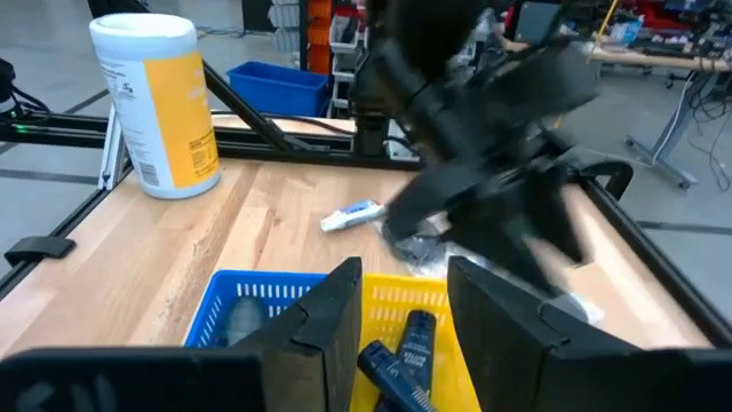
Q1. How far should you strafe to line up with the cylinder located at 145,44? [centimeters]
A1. Something like 24.6 centimeters left.

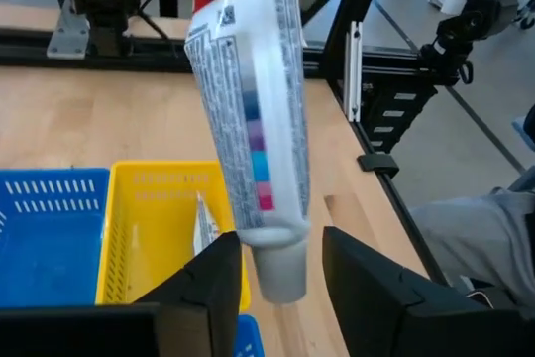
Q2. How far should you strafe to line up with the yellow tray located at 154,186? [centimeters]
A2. Something like 11.0 centimeters left.

